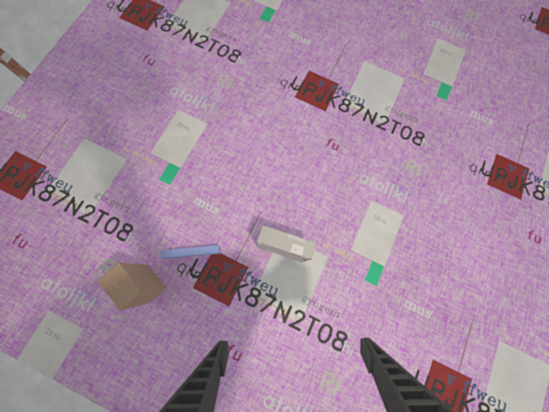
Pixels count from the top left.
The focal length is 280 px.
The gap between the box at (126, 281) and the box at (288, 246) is 143 mm.
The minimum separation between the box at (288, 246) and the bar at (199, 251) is 57 mm.
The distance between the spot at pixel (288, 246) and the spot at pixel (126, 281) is 192 mm.
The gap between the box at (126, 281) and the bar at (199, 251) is 23 mm.
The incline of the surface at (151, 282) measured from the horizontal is 90 deg.
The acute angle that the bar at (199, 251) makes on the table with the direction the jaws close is 5 deg.
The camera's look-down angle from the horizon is 76 deg.
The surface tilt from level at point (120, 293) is 0 deg.
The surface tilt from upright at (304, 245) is 90 deg.
